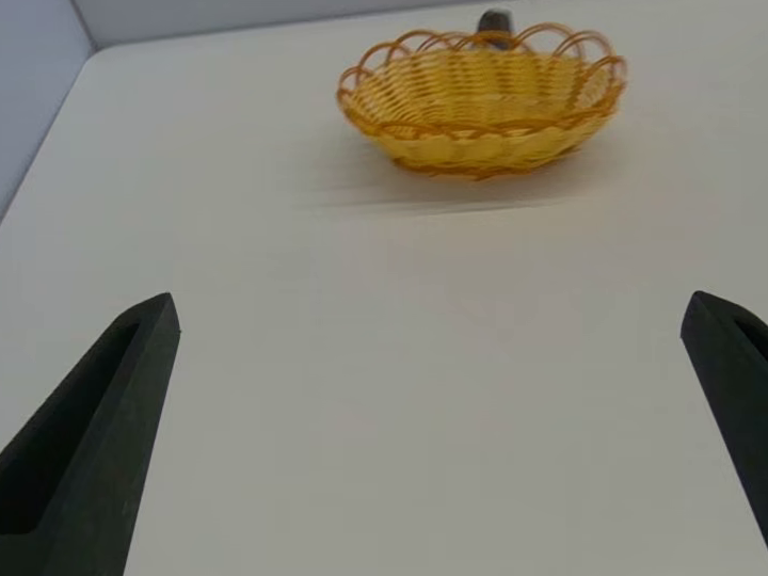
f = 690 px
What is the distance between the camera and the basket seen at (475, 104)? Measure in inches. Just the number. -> 18.9
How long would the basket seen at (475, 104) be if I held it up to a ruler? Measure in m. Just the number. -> 0.171
